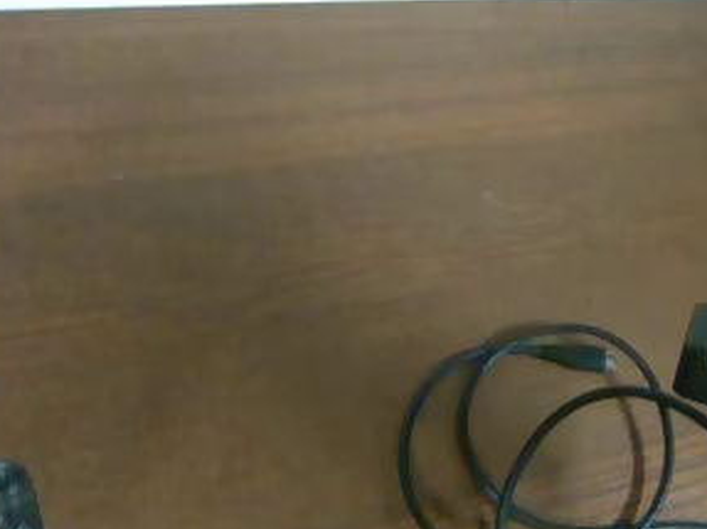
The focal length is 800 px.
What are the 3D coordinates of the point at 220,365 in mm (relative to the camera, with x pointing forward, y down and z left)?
(437, 53, 69)

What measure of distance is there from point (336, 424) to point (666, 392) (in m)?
0.210

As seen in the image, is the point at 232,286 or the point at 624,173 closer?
the point at 232,286

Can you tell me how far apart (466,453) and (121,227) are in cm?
23.1

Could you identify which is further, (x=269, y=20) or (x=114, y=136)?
(x=269, y=20)

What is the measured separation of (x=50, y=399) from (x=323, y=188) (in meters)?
0.202

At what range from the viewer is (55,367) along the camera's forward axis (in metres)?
0.420

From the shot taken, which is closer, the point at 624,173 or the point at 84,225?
the point at 84,225

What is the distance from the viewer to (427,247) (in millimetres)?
508

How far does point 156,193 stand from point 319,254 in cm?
10.3

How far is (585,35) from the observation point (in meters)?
0.662

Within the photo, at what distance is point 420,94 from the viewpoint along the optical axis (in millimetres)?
579

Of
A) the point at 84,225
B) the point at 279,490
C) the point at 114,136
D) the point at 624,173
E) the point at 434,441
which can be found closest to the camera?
the point at 279,490

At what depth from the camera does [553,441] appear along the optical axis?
1.479 ft

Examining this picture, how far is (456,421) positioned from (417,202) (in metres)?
0.151

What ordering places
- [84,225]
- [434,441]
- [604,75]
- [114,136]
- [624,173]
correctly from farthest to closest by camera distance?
[604,75], [624,173], [114,136], [84,225], [434,441]

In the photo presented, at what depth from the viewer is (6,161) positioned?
479 millimetres

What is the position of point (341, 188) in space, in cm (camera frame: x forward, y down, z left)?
(51.8, -4.9, 0.7)

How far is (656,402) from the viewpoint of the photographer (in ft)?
1.569

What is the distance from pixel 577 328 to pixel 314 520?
20.2cm

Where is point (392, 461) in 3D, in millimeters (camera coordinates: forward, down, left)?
(427, 104, -22)

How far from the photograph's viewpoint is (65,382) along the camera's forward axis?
1.368 ft

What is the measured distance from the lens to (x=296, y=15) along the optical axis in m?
0.597
